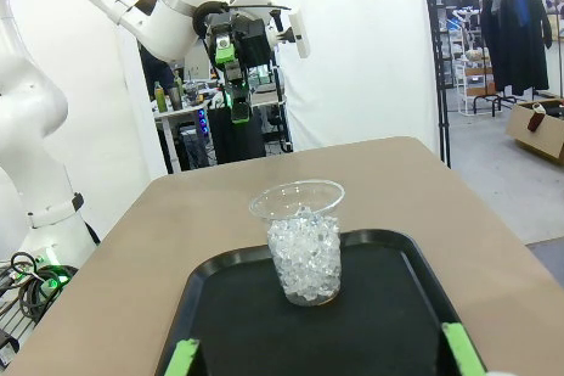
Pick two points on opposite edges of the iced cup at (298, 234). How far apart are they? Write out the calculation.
True span ≈ 12.7 cm
Edge pixels: (298, 181), (298, 304)
Span in the image = 304 − 181 = 123 px
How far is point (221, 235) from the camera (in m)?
0.624
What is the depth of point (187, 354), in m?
0.127
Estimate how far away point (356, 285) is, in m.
0.452
